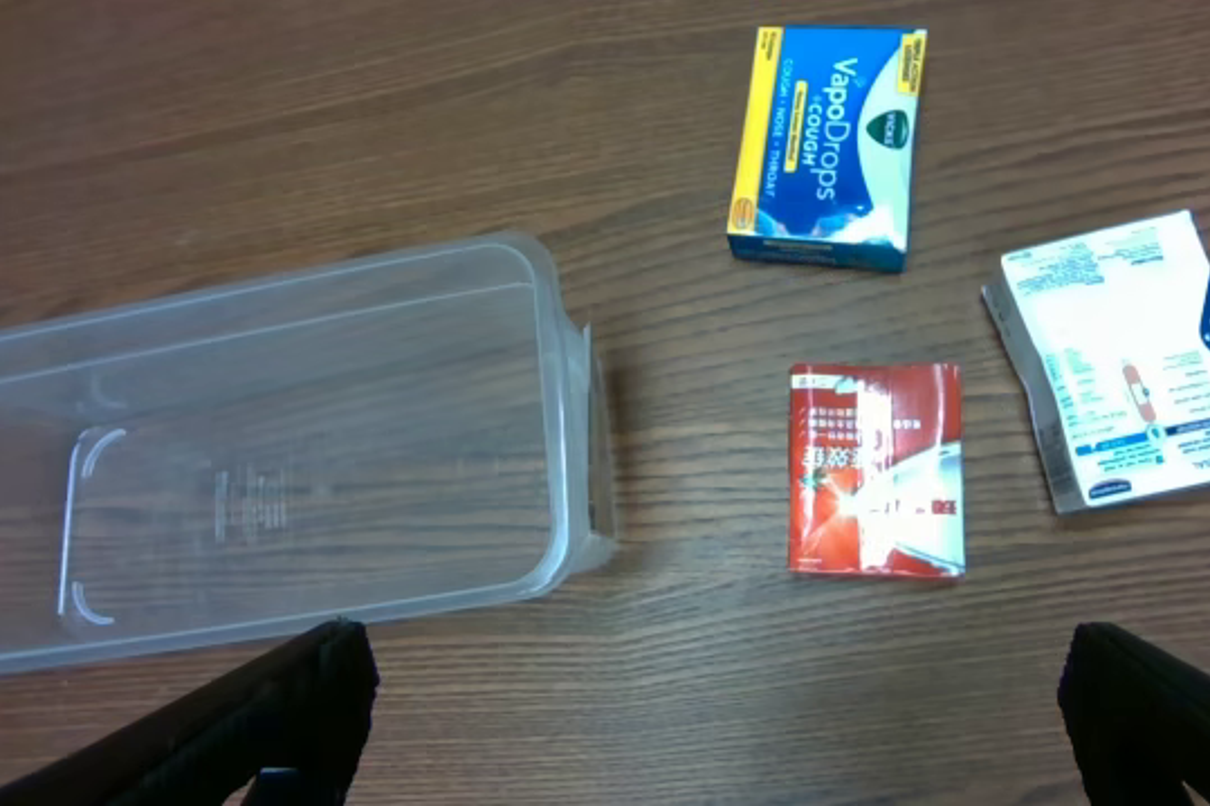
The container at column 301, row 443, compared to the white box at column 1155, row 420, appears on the left side in the image.
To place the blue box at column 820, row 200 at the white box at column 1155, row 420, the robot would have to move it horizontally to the right in the image.
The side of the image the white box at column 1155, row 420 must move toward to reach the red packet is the left.
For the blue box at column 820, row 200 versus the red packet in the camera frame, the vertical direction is up.
